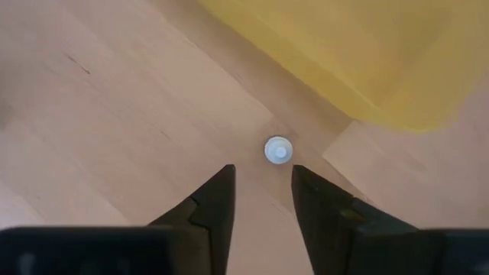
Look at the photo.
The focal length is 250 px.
which way does the white cap at pixel (279, 149) move in the image to get to the yellow bin at pixel (390, 56), up or down? up
Judging by the picture, is the gripper right of the yellow bin at pixel (390, 56) or left of it? left
The white cap at pixel (279, 149): which way does the yellow bin at pixel (390, 56) have to move to get there, right or left? left
If the gripper travels 0.2 metres the way it's pointing, do its fingertips pass the point level with the yellow bin at pixel (390, 56)? Yes or no? yes
So if the arm pushes the gripper 0.1 metres forward, do the fingertips end up past the white cap at pixel (279, 149) or not? Yes or no? yes
